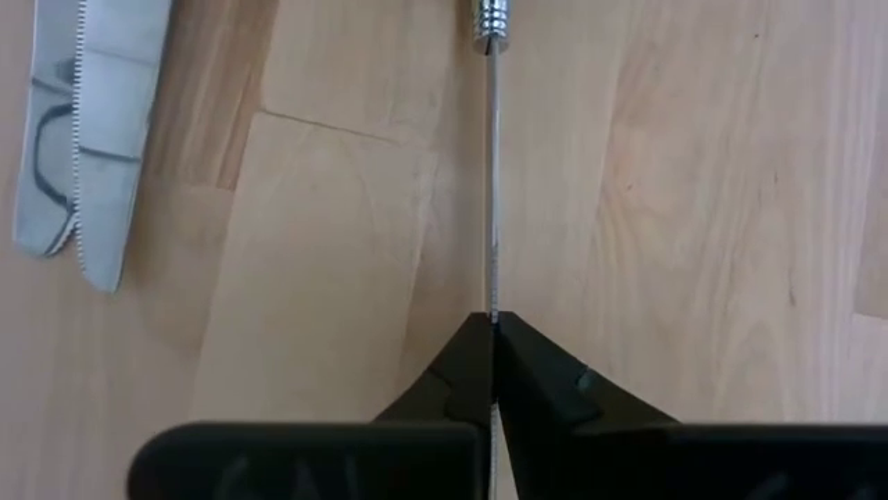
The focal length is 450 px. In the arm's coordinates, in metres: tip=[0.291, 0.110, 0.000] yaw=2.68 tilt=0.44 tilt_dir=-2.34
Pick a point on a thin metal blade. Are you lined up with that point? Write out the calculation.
Thin metal blade: pixel (494, 181)
Going straight down, the gripper lands at: (484, 324)
Gap right in the picture: about 0.003 m
Gap up in the picture: about 0.037 m
Picture right, in the arm's axes = (cos(yaw), sin(yaw)) = (cos(2.68), sin(2.68)) = (-0.895, 0.445)
Picture up, in the arm's axes = (-sin(yaw), cos(yaw)) = (-0.445, -0.895)
Move = gap right * picture right + gap up * picture up = 0.003 * (-0.895, 0.445) + 0.037 * (-0.445, -0.895) = (-0.019, -0.032) m
Goal = tip + move = (0.291, 0.110) + (-0.019, -0.032) = (0.272, 0.078) m
Distance to move = sqrt((-0.019)^2 + (-0.032)^2) = 0.037 m
Lined up (within 0.02 m)? 0.037 >= 0.02, so no
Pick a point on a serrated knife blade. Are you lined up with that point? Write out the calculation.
Serrated knife blade: pixel (85, 132)
Going straight down, the gripper lands at: (484, 324)
Gap right in the picture: about -0.093 m
Gap up in the picture: about 0.043 m
Picture right, in the arm's axes = (cos(yaw), sin(yaw)) = (cos(2.68), sin(2.68)) = (-0.895, 0.445)
Picture up, in the arm's axes = (-sin(yaw), cos(yaw)) = (-0.445, -0.895)
Move = gap right * picture right + gap up * picture up = -0.093 * (-0.895, 0.445) + 0.043 * (-0.445, -0.895) = (0.064, -0.080) m
Goal = tip + move = (0.291, 0.110) + (0.064, -0.080) = (0.355, 0.030) m
Distance to move = sqrt(0.064^2 + (-0.080)^2) = 0.102 m
Lined up (within 0.02 m)? 0.102 >= 0.02, so no
